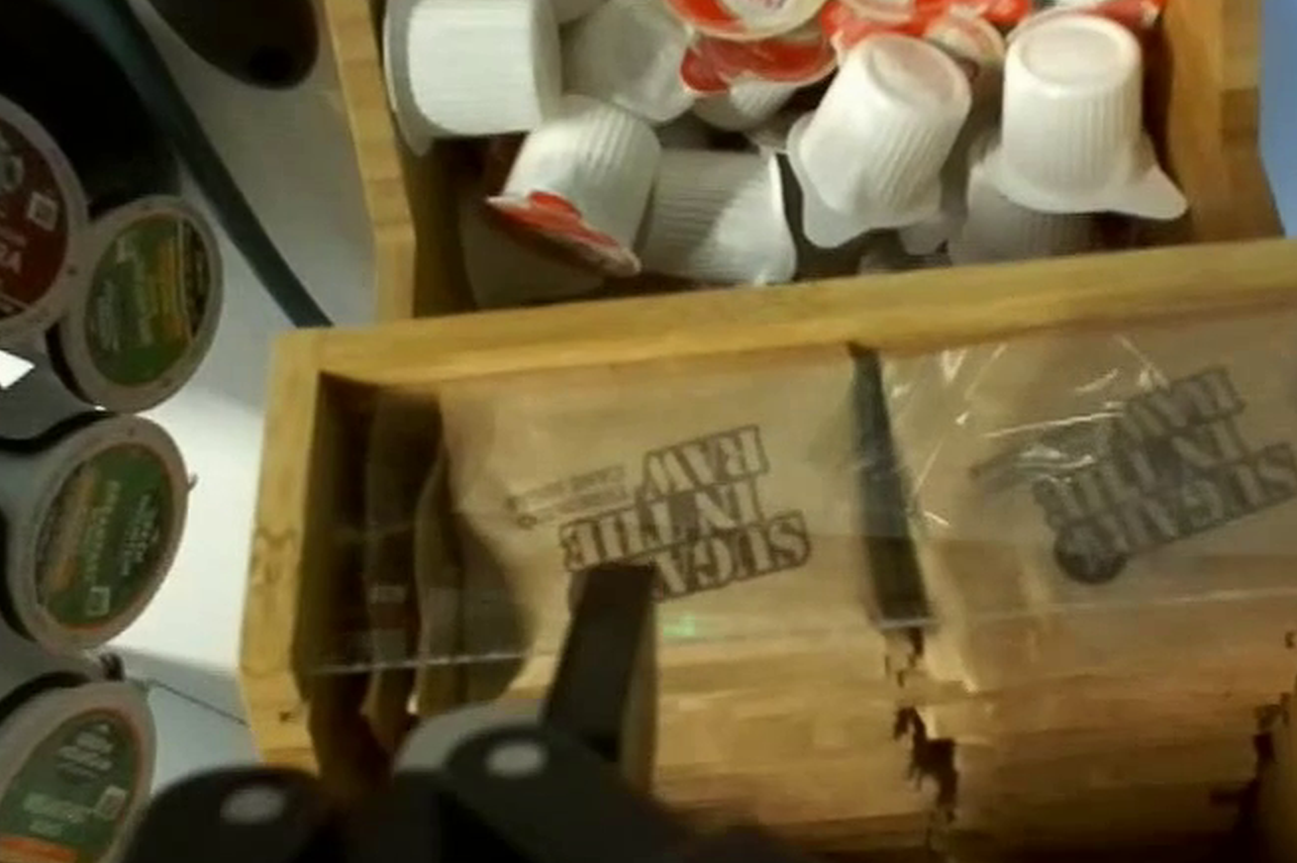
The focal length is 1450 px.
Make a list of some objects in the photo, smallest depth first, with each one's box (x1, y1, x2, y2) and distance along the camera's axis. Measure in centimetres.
- brown sugar packet: [440, 352, 885, 693], 21.1 cm
- coffee pod: [489, 95, 661, 277], 28.8 cm
- coffee pod: [984, 12, 1186, 220], 29.1 cm
- coffee pod: [790, 36, 972, 247], 29.2 cm
- coffee pod: [640, 150, 796, 285], 31.2 cm
- coffee pod: [34, 196, 224, 414], 32.7 cm

